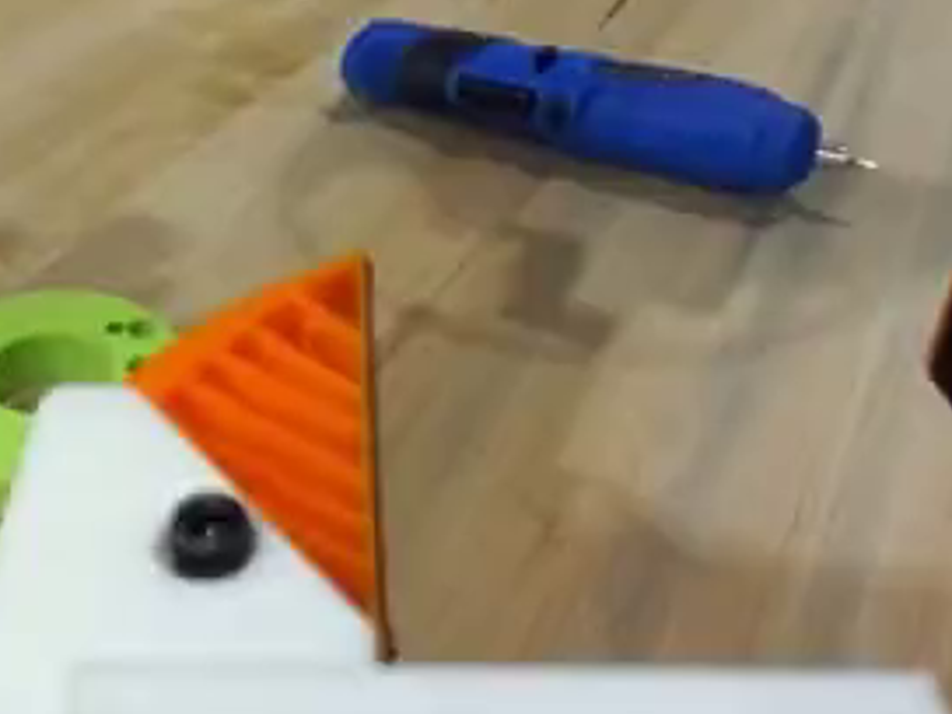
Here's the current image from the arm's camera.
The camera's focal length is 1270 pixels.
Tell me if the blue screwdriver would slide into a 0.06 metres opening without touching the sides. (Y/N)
Y.
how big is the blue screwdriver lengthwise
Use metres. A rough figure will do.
Around 0.24 metres.
